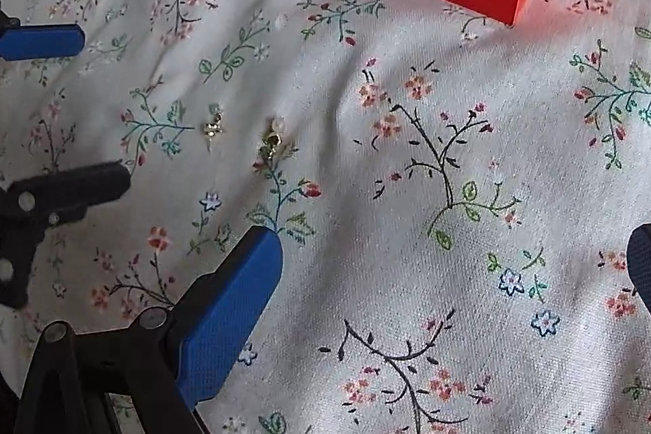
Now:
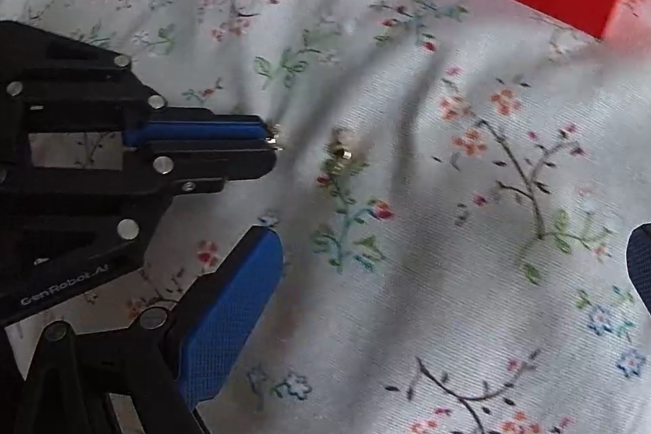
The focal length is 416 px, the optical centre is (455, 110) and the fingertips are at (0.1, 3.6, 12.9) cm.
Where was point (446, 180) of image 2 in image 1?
[366, 159]
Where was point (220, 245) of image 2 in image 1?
[169, 230]
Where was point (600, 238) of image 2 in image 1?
[509, 206]
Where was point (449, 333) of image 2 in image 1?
[372, 296]
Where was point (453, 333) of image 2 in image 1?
[376, 297]
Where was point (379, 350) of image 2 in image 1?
[312, 314]
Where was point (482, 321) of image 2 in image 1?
[401, 284]
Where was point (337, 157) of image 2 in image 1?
[270, 143]
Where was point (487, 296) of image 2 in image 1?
[404, 261]
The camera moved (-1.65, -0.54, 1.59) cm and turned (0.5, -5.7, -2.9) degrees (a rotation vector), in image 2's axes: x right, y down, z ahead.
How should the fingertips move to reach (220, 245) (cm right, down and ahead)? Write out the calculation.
Match in image 1: (169, 230)
Lens distortion: large, but it mostly cancels out here
Corrected for the turn = (169, 230) rotated by (-0.5, 5.7, 2.9) degrees = (220, 214)
Disparity in y = 214 - 245 = -31 px
Pixels from centre = 214 - 110 = 104 px
Depth = (focal length × move down - pixels from centre × move ahead) / disparity = (416 × (-0.54) - 104 × 1.59) / (-31) = (-224.64 - 165.36) / (-31) = -390 / (-31) = 12.6 cm
Right of the camera ≈ -8.4 cm
Down from the camera ≈ 4.8 cm
Offset = (right, down, depth) - fingertips = (-8.4, 4.8, 12.6) - (0.1, 3.6, 12.9) = (-8.5, 1.2, -0.3) cm
Between the fingers? no
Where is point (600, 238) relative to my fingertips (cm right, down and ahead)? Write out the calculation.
Match in image 1: (509, 206)
Lens distortion: too large to triangulate
Depth by eye ≈ 12.9 cm
Right of the camera ≈ 4.9 cm
Down from the camera ≈ 4.3 cm
Offset = (right, down, depth) - fingertips = (4.9, 4.3, 12.9) - (0.1, 3.6, 12.9) = (4.8, 0.7, 0.0) cm
Between the fingers? maybe
